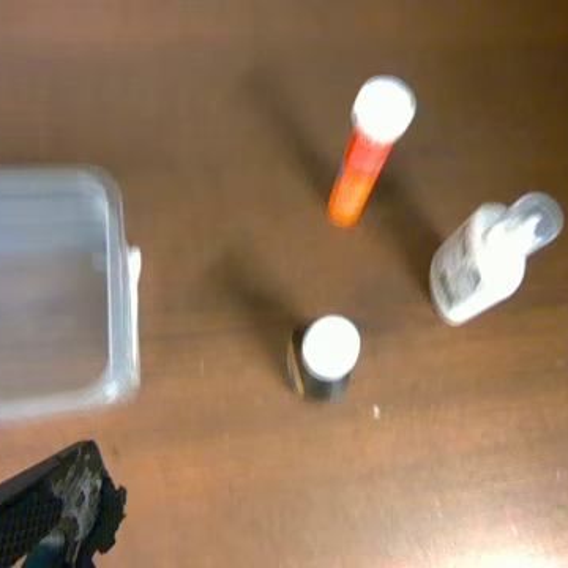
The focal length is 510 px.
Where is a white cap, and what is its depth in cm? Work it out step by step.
Pixel: (332, 341)
Edge pixels: (330, 316), (330, 381)
Apparent size = 381 − 316 = 65 px
Real size ≈ 3.5 cm
Depth = focal length × real size / apparent size = 510 × 3.5 / 65 = 27.5 cm
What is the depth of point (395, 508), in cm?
36.4
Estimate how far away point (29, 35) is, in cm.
42.0
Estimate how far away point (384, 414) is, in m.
0.383
